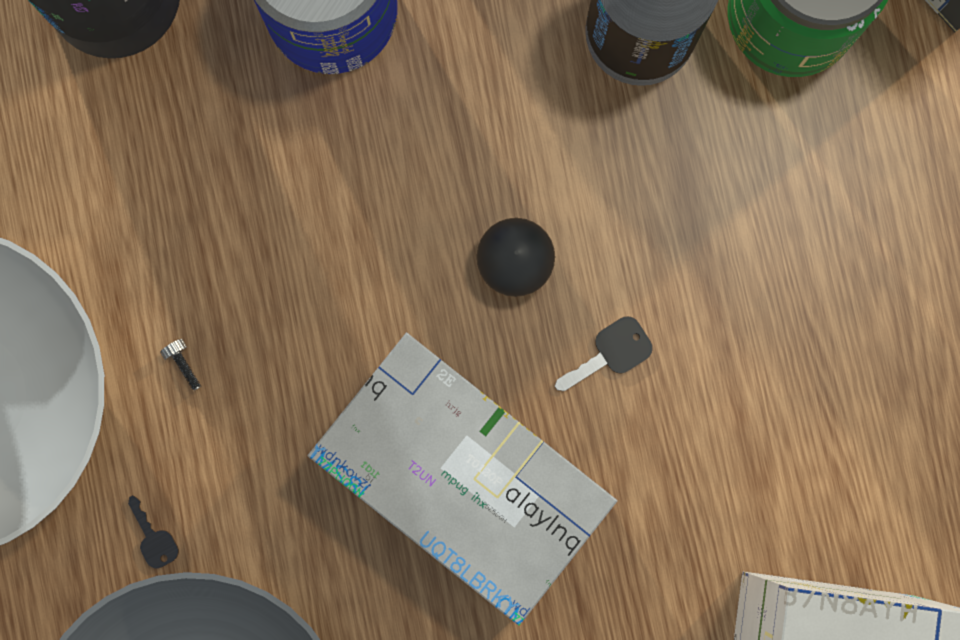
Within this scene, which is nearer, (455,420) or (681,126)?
(455,420)

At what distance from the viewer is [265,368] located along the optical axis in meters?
1.063

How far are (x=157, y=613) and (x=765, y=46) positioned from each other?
0.444m

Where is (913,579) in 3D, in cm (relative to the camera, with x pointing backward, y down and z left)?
(-105.3, 14.2, -23.7)

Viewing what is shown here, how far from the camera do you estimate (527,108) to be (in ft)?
3.526

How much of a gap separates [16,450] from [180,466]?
90mm

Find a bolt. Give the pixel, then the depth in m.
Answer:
(181, 362), 1.053 m

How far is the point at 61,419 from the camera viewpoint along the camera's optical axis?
104.8 cm

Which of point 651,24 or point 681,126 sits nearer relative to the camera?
point 651,24

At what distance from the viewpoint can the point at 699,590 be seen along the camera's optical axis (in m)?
1.053

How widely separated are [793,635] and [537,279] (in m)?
0.246

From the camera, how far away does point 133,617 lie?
40.46 inches

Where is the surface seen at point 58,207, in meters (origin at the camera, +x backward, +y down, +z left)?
(-1.070, -0.062, 0.234)

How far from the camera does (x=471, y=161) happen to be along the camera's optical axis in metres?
1.072

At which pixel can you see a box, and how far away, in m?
(462, 478), 0.987 m

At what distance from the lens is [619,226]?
3.508 feet

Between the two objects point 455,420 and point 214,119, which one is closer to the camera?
point 455,420

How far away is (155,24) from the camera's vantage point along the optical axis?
1.051 metres

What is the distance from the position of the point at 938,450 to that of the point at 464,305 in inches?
10.72
